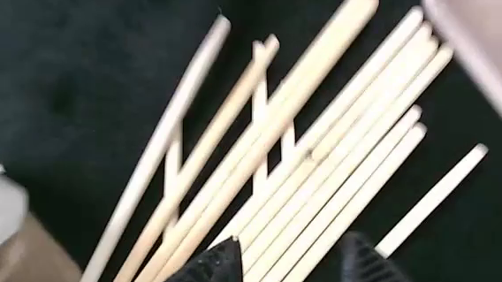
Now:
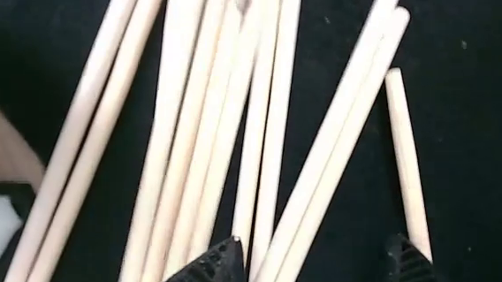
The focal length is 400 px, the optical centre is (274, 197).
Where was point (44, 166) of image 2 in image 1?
[84, 271]
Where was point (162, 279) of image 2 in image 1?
out of view
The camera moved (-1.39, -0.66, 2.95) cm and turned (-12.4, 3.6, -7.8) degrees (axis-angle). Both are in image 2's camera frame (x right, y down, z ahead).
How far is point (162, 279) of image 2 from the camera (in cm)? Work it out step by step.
Match in image 1: out of view, so can't triangulate
Depth ≈ 13.1 cm
